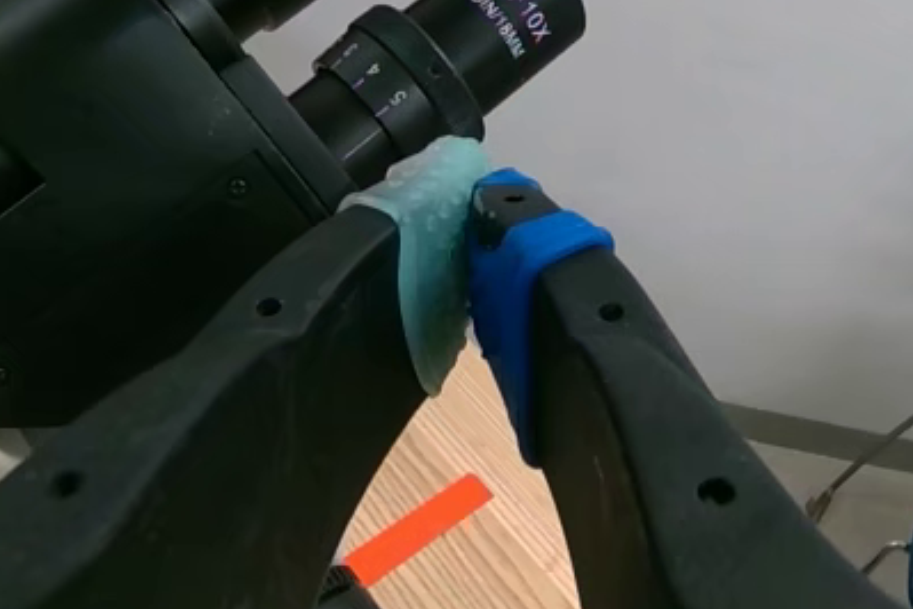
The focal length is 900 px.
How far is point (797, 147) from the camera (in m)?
1.201
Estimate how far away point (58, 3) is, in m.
0.143
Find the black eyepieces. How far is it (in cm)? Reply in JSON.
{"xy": [470, 30], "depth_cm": 18.1}
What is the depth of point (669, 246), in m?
1.336
